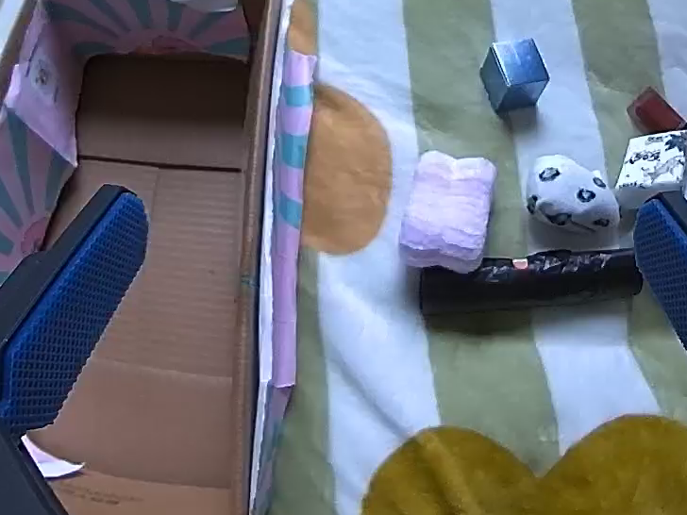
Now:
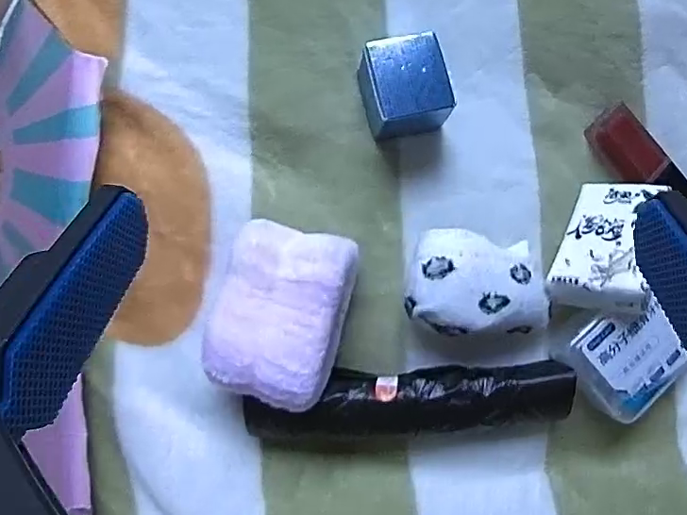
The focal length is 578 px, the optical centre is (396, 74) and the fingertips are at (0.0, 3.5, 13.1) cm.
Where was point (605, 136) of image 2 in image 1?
[641, 108]
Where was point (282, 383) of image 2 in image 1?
[462, 242]
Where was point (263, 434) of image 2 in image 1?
[431, 311]
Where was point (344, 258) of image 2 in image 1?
[491, 171]
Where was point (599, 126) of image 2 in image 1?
[637, 103]
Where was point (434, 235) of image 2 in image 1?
[543, 159]
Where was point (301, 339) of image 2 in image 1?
[472, 213]
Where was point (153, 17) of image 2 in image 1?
[338, 35]
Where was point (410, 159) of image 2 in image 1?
[518, 122]
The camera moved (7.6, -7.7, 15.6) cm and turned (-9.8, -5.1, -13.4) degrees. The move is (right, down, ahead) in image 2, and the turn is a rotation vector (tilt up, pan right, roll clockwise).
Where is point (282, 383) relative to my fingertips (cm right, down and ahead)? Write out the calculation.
In image 1: (462, 242)
Lens distortion: too large to triangulate
Depth by eye ≈ 20.5 cm
Right of the camera ≈ -4.6 cm
Down from the camera ≈ 12.4 cm
Offset = (right, down, depth) - fingertips = (-4.6, 12.4, 20.5) - (0.0, 3.5, 13.1) = (-4.6, 8.9, 7.4) cm
Would the fingertips close on that exact spot? no
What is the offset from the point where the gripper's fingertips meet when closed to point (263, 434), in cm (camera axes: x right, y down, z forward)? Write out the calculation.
In image 1: (431, 311)
Lens distortion: too large to triangulate
Depth by eye ≈ 21.2 cm
Right of the camera ≈ -5.8 cm
Down from the camera ≈ 15.7 cm
Offset = (right, down, depth) - fingertips = (-5.8, 15.7, 21.2) - (0.0, 3.5, 13.1) = (-5.8, 12.2, 8.1) cm
Would the fingertips close on that exact spot? no
